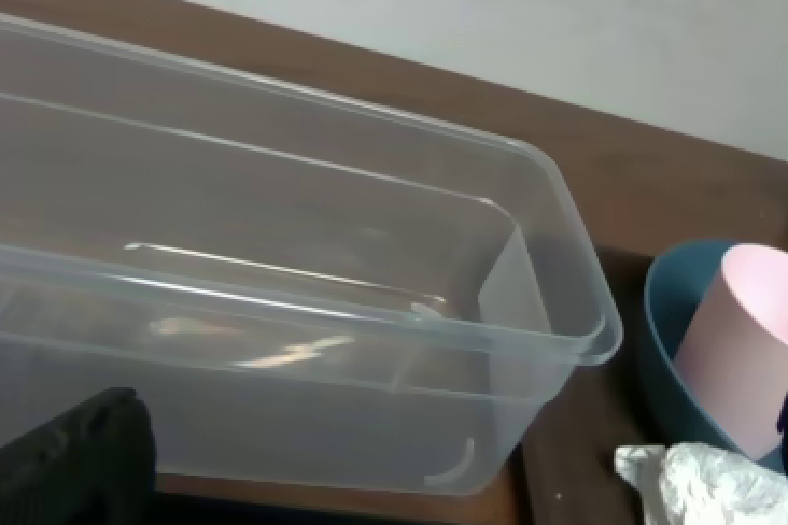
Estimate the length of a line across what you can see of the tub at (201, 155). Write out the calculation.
True span ≈ 15.0 cm
Edge pixels: (167, 471), (203, 64)
Span in pixels = √((203 − 167)² + (471 − 64)²) = 409 px
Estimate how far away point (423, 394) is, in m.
0.228
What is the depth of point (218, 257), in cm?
33.5
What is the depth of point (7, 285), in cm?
18.0
